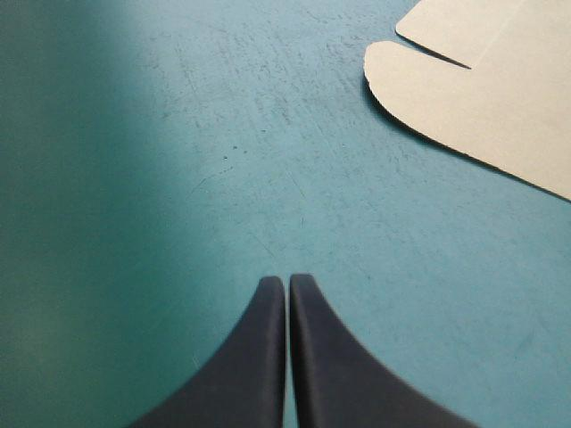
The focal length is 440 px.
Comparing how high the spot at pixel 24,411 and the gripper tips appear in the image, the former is lower.
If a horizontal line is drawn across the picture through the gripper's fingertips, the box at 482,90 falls above it.
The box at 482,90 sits 35.6 centimeters from the gripper's fingertips.
